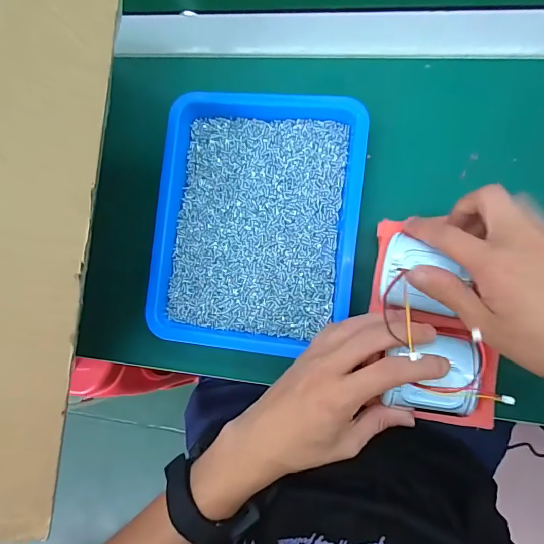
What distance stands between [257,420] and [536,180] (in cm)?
28.9

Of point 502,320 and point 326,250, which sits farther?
point 326,250

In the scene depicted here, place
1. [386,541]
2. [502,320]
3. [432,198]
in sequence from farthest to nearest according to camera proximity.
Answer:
1. [432,198]
2. [386,541]
3. [502,320]

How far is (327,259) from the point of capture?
0.348 meters

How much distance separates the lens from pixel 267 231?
35.6 cm

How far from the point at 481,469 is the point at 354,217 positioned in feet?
1.033

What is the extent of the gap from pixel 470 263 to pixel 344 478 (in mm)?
232

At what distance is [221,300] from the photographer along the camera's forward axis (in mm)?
354

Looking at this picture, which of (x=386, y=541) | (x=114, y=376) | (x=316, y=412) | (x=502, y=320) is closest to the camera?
(x=502, y=320)

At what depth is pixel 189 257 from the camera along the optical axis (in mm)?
364

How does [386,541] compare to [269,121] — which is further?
[269,121]

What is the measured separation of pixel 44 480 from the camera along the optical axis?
0.250 m

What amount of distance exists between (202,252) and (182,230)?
0.028m

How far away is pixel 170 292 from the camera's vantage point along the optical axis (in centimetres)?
36.5

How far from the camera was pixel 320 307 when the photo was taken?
0.339m

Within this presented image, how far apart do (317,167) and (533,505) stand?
0.646 m

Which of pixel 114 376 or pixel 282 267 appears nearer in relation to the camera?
pixel 282 267

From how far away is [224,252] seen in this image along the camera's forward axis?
35.8 centimetres

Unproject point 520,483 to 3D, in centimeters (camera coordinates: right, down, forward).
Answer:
(40.0, 34.0, 64.5)

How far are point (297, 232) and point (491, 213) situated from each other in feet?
0.509

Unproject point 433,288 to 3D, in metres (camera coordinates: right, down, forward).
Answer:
(0.101, 0.010, 0.251)

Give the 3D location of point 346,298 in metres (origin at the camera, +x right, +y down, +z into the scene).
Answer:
(0.060, 0.022, 0.325)

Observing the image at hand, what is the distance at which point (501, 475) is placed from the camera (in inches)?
26.36
